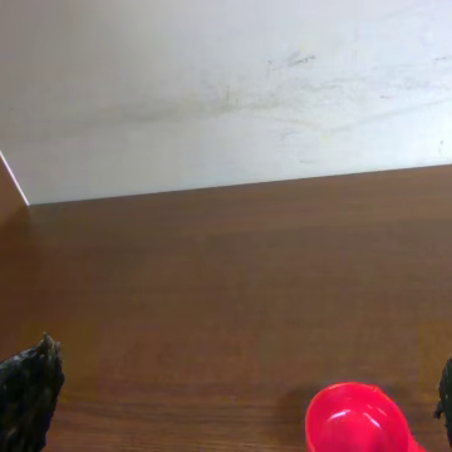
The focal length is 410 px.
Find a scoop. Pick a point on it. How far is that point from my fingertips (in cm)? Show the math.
Where the fingertips would meet: pixel (254, 371), depth ≈ 9.5 cm
Scoop: pixel (355, 422), depth ≈ 25.9 cm
Forward = object depth - fingertip depth = 25.9 - 9.5 = 16.4 cm
Right of the fingertips ≈ 6.3 cm
Down from the fingertips ≈ 9.1 cm
Distance = √(forward² + right² + down²) = √(16.4² + 6.3² + 9.1²) = 19.8 cm
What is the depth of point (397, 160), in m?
0.591
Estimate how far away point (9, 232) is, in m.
0.637
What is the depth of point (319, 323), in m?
0.351
